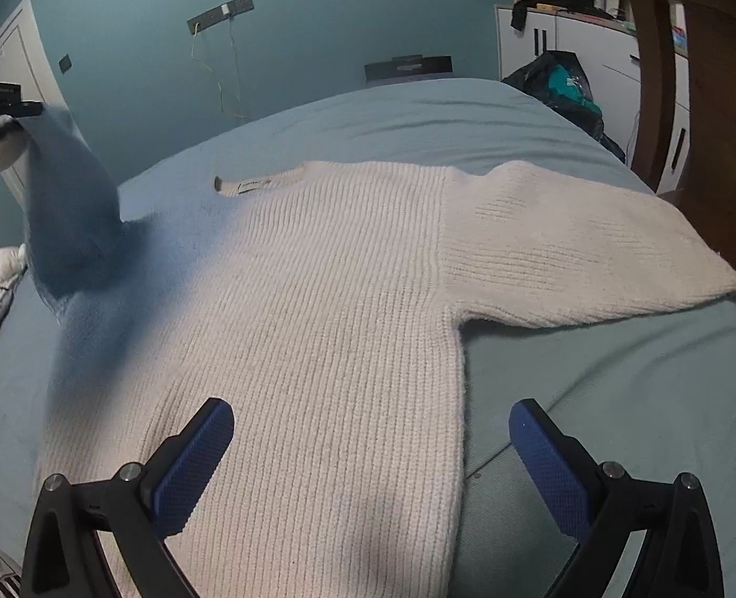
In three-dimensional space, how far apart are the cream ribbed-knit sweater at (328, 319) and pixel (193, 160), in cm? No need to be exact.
63 cm
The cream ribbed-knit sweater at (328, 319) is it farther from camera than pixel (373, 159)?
No
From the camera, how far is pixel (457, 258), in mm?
291 mm
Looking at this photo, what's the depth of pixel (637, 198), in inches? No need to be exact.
12 in
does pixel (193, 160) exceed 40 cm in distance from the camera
Yes
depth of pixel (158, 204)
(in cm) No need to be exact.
52 cm
